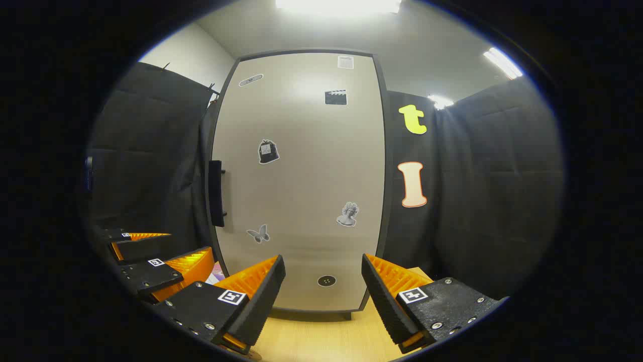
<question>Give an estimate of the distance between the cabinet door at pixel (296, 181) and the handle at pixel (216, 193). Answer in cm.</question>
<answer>roughly 15.7 cm</answer>
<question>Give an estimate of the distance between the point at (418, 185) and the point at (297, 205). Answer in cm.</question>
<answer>roughly 90.5 cm</answer>
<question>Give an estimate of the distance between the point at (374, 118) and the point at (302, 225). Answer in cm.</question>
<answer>roughly 26.6 cm</answer>
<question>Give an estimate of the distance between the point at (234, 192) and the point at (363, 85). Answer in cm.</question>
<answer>roughly 35.9 cm</answer>
